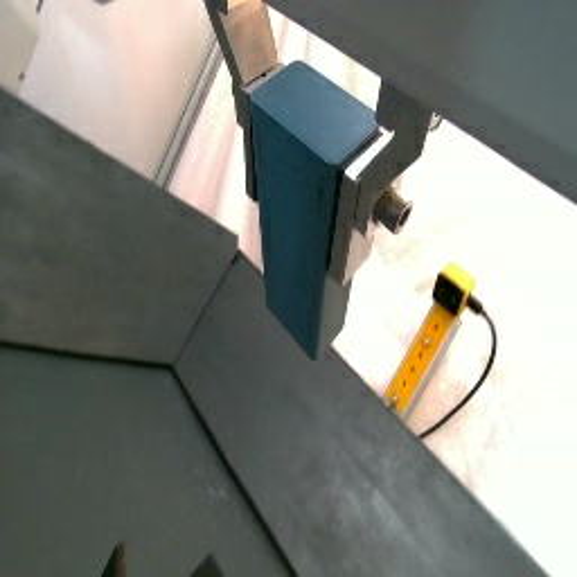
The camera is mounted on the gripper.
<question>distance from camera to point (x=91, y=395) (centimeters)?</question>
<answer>39.0 centimeters</answer>
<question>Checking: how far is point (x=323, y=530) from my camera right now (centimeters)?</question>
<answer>39.3 centimeters</answer>
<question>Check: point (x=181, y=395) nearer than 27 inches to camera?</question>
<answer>Yes</answer>
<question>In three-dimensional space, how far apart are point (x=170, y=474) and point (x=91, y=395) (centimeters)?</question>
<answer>11.1 centimeters</answer>
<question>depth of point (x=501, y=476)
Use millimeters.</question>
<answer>457 millimeters</answer>
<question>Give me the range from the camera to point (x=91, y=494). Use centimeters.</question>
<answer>30.2 centimeters</answer>
